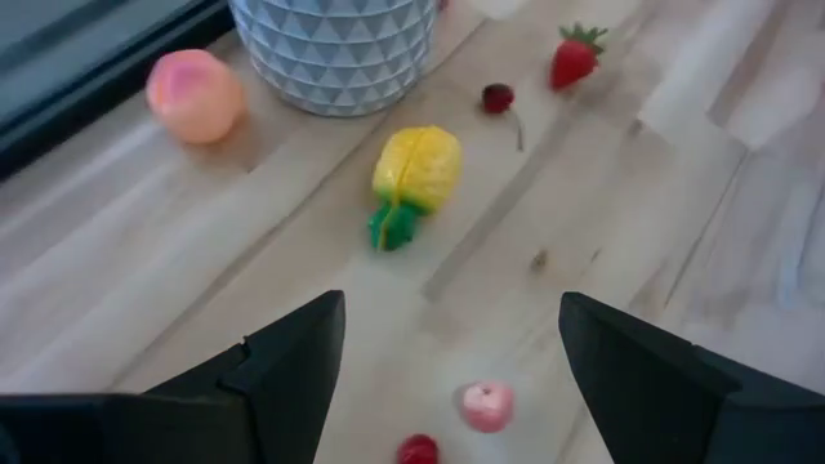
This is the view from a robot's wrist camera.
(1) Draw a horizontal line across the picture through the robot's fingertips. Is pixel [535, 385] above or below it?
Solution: Below.
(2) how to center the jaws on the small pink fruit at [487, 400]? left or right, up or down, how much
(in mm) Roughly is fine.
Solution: Right 27 mm, then down 101 mm.
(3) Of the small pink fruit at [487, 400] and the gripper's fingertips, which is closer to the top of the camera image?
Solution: The gripper's fingertips.
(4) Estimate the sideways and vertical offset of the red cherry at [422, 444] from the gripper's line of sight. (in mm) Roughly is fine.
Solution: Left 7 mm, then down 119 mm.
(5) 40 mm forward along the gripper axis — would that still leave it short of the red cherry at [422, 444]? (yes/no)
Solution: Yes.
